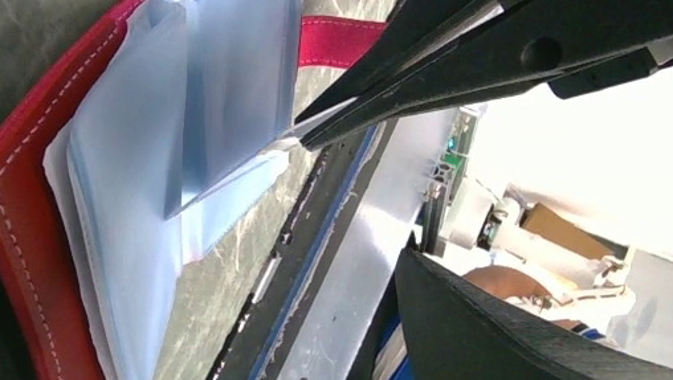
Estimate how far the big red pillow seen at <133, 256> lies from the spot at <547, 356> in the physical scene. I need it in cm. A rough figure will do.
I don't see a big red pillow.
how far away is the spot at <170, 344> from the open card holder seen at <25, 256>
I need it in cm. A rough figure will do.
Best guess: 14 cm.
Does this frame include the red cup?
No
